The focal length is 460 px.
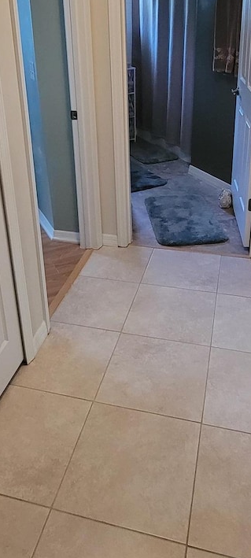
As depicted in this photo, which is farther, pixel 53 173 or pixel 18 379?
pixel 53 173

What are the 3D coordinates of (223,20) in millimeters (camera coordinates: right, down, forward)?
(758, -1998, 3248)

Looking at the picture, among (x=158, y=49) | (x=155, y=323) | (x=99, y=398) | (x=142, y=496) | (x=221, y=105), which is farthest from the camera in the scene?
(x=158, y=49)

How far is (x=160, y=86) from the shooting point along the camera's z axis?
4507mm

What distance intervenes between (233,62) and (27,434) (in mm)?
2933

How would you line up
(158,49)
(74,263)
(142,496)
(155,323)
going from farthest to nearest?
(158,49) > (74,263) > (155,323) > (142,496)

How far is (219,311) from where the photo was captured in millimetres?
2426

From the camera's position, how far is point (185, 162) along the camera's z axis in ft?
14.4

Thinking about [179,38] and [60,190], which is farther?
[179,38]

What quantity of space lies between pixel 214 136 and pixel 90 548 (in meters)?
3.13

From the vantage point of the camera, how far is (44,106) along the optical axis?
276 centimetres

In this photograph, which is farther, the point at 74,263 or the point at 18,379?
the point at 74,263

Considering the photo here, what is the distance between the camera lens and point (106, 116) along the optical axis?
8.44ft

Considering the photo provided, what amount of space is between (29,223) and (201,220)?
1619 millimetres

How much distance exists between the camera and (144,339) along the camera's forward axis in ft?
7.45

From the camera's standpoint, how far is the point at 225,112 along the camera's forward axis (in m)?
3.62

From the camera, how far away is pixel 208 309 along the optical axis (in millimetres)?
2438

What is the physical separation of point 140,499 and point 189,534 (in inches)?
7.1

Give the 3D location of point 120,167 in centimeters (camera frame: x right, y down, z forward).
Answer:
(-3, -69, 273)

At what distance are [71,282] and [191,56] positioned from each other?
2.55m

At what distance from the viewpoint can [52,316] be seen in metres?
2.44

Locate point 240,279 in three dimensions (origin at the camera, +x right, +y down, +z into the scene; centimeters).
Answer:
(65, -2, 265)

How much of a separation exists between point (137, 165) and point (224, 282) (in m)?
2.06
